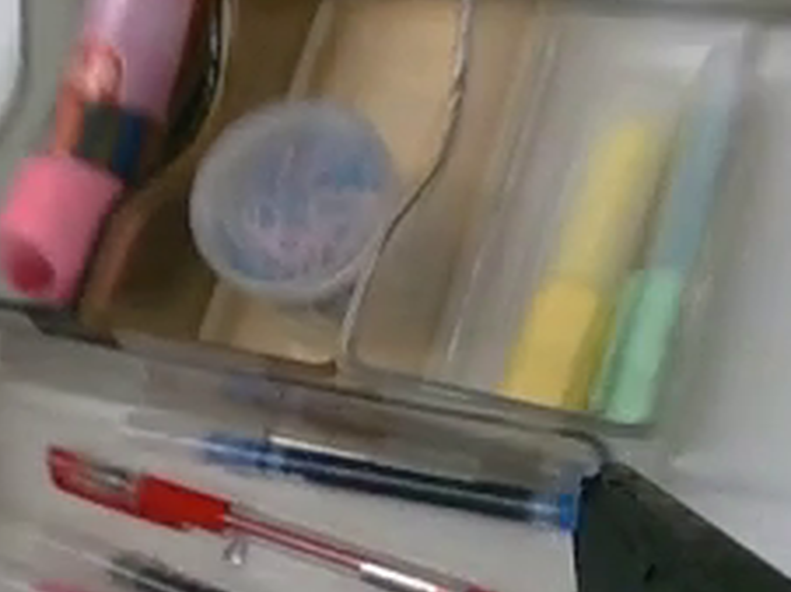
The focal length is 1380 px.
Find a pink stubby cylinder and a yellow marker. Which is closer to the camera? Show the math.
Pink stubby cylinder: at (134, 19), depth ≈ 44.3 cm
Yellow marker: at (572, 317), depth ≈ 38.1 cm
Comparison: 38.1 < 44.3
Closer: yellow marker
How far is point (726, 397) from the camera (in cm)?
37.4
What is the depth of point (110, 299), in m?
0.382
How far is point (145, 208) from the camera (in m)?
0.393
